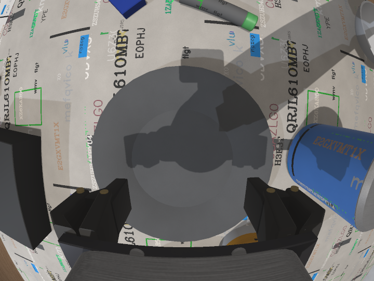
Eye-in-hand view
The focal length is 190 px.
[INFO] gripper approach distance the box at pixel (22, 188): 25 mm
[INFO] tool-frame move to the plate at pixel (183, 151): 4 mm left, 11 mm up, 65 mm forward
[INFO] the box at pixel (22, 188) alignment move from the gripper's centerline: 178 mm left, 23 mm down
